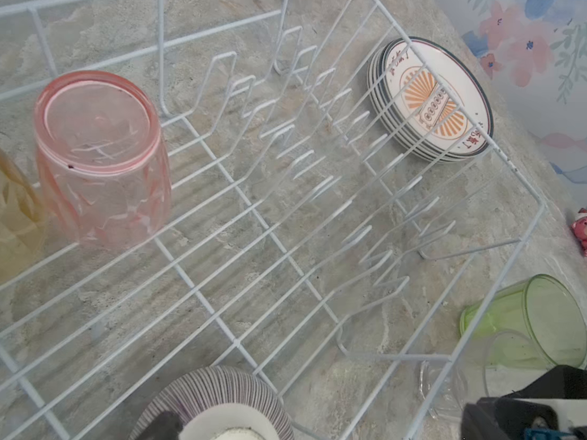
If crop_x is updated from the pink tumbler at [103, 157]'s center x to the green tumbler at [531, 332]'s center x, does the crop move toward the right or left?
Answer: right
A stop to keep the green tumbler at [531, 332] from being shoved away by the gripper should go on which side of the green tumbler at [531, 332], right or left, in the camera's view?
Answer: right
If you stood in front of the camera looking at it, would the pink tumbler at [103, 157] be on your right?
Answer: yes
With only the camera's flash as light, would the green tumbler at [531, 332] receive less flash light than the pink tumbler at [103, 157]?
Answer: yes
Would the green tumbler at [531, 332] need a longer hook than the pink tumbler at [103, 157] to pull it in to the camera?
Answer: yes
